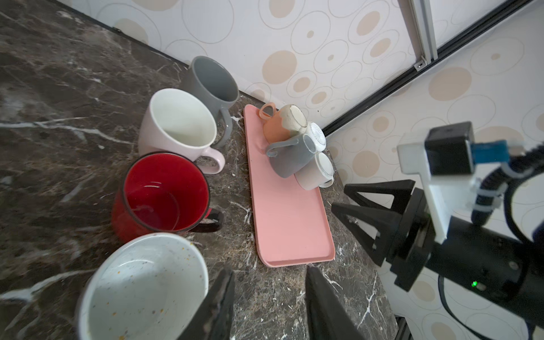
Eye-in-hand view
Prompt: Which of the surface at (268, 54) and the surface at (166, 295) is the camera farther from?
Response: The surface at (268, 54) is deeper.

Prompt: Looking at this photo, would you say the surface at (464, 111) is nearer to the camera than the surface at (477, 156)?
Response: No.

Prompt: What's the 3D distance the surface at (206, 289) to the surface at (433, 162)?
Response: 22.4 centimetres

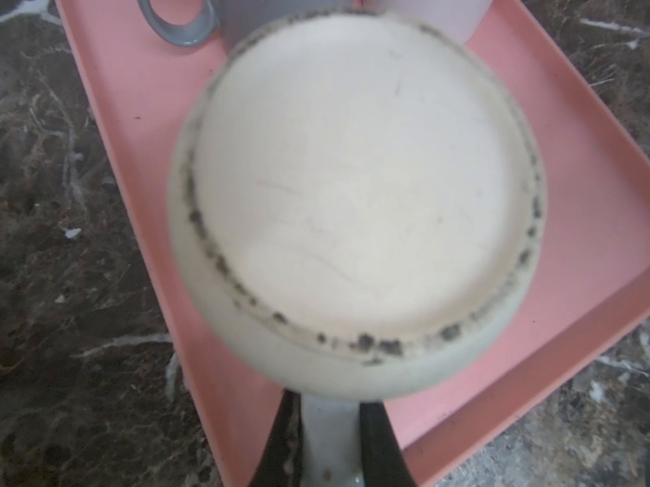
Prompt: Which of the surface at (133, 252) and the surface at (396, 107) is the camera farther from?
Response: The surface at (133, 252) is deeper.

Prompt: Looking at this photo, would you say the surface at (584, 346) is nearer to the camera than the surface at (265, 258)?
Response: No.

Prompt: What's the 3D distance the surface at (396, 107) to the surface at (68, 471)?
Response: 17.9 centimetres

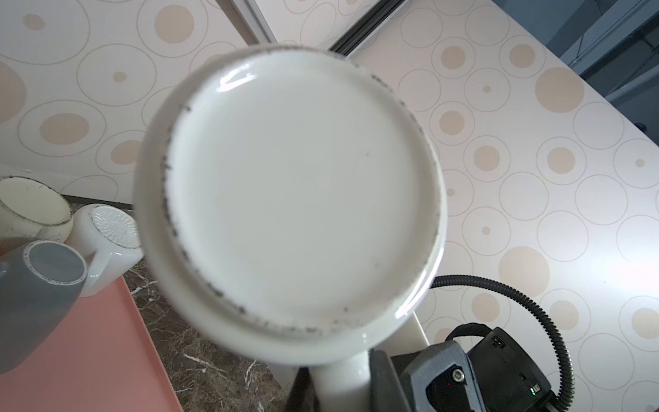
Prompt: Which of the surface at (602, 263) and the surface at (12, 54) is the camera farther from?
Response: The surface at (602, 263) is deeper.

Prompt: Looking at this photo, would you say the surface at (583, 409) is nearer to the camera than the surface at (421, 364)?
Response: No.

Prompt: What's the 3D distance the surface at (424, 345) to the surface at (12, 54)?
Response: 53.3 centimetres

